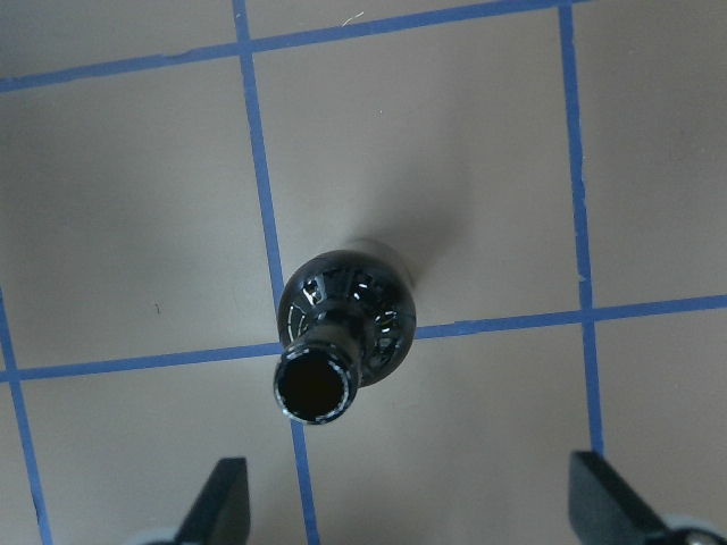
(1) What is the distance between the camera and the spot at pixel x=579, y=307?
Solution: 16 in
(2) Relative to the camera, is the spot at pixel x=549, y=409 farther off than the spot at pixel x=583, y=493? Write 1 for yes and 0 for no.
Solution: 1
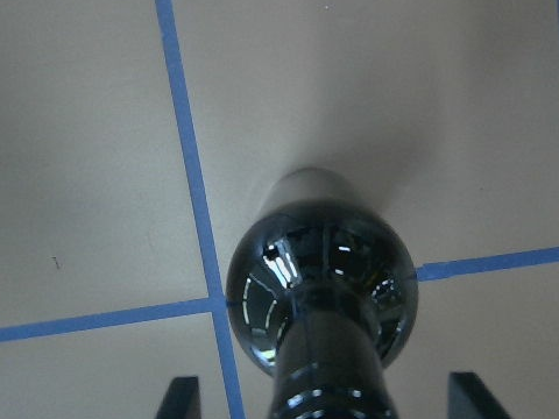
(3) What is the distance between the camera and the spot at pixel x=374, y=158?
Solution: 13 in
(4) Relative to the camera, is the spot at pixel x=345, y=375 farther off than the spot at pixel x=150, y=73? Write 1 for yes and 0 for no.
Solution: 0
